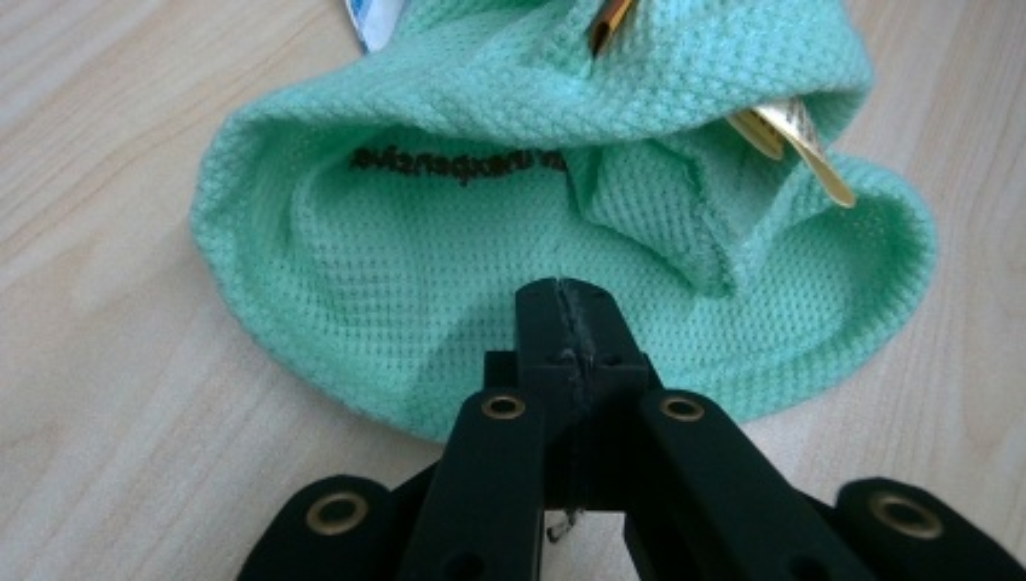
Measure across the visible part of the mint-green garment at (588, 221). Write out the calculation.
Real size ≈ 14.9 cm
Edge pixels: (192, 221), (930, 221)
Size in pixels = 930 - 192 = 738 px
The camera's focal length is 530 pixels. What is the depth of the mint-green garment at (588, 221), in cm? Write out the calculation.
Distance from the camera = focal length · real size / size in pixels = 530 · 14.9 / 738 = 10.7 cm
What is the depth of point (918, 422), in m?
0.121
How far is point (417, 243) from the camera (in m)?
0.115
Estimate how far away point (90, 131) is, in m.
0.116
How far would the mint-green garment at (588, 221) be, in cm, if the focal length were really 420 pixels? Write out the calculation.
Distance from the camera = focal length · real size / size in pixels = 420 · 14.9 / 738 = 8.5 cm
